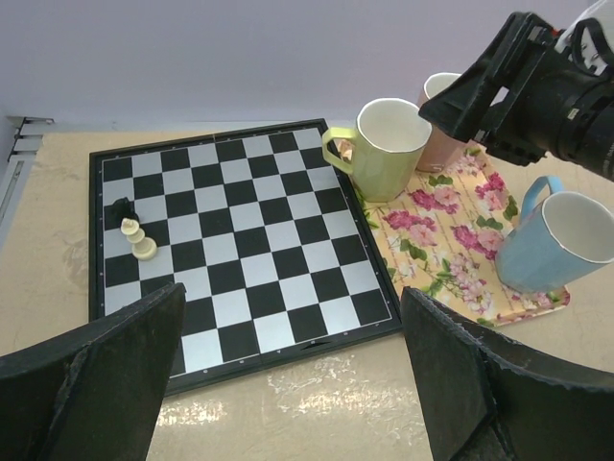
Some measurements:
Operator: Suppose the picture is reflected across a vertical line. Would the yellow-green cup seen at 389,138 then sit to the left or right of the light blue cup seen at 530,269?
a. right b. left
Robot: a
Operator: Taking x as the pixel column, increasing rightward, which object would argmax over x return: the light blue cup seen at 530,269 or the yellow-green cup seen at 389,138?
a. the yellow-green cup b. the light blue cup
Robot: b
Operator: If we cropped this photo down to only its right half, would the tray seen at 439,234 still be in it?
a. no b. yes
Robot: b
Operator: Would tapping the tray seen at 439,234 from the right move it closer to the middle of the image?
a. no b. yes
Robot: b
